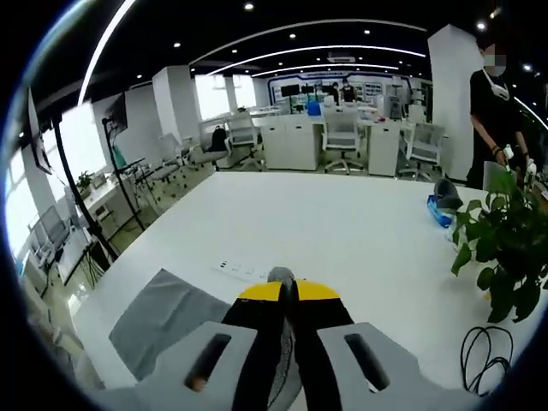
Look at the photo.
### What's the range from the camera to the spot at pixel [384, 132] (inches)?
78.8

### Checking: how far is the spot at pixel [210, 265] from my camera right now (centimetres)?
47.3

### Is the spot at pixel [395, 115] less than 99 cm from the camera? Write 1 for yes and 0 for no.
0

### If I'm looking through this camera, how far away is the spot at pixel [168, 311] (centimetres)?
33.5

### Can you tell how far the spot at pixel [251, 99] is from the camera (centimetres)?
611.5

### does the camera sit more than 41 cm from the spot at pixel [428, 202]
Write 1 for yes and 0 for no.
1

